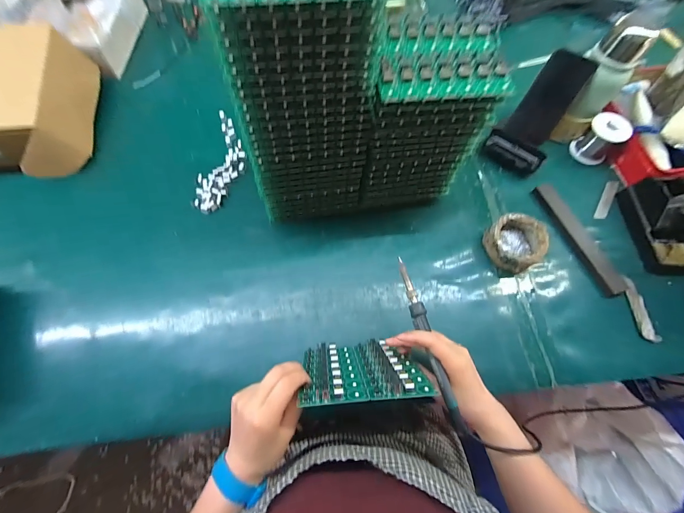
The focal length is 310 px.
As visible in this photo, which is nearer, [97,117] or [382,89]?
[382,89]

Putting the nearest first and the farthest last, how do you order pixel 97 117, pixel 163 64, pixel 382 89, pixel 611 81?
pixel 382 89 < pixel 611 81 < pixel 97 117 < pixel 163 64

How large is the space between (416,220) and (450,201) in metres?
0.077

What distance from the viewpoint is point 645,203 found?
1.662 feet

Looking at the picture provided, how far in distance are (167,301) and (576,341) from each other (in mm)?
597

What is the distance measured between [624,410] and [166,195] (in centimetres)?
109.9

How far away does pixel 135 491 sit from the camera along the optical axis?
2.872ft

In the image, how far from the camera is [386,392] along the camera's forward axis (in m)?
0.299

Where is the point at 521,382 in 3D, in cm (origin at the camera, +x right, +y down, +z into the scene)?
(24.7, 17.4, 42.5)

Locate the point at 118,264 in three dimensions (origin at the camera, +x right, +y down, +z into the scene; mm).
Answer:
(-336, 13, 465)

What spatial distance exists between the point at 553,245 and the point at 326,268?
385 mm

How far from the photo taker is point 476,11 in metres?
0.739

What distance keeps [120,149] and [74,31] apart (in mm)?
284

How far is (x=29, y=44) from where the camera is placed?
1.872 ft

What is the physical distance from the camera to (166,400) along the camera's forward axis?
39.5cm

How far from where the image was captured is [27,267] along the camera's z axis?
45.6 cm

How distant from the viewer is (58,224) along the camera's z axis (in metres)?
0.487

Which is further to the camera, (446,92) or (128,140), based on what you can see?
(128,140)

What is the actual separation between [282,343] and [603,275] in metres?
0.500

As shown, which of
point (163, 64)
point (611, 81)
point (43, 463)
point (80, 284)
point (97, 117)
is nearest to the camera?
point (80, 284)

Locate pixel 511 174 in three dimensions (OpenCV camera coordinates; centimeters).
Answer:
(30.9, -15.0, 56.5)

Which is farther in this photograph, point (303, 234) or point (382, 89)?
point (303, 234)

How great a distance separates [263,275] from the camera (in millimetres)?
478
